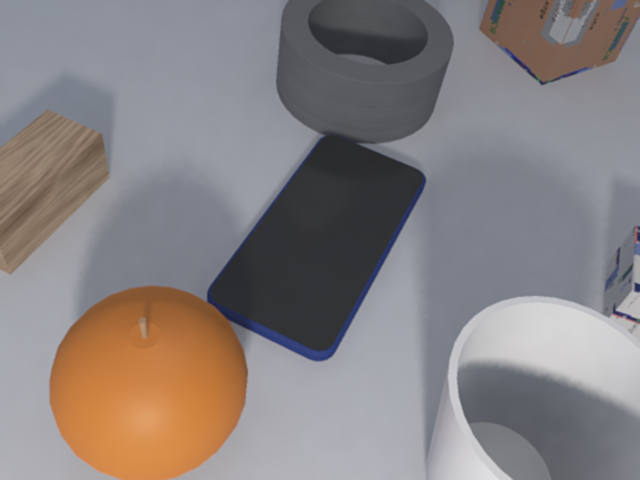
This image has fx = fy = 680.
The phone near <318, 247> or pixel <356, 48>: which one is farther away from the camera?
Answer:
Pixel <356, 48> is the farther one.
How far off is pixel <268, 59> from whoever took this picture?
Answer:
Its depth is about 47.0 centimetres.
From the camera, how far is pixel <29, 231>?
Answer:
Its depth is about 33.6 centimetres.
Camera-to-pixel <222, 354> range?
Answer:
Close to 25.5 centimetres.
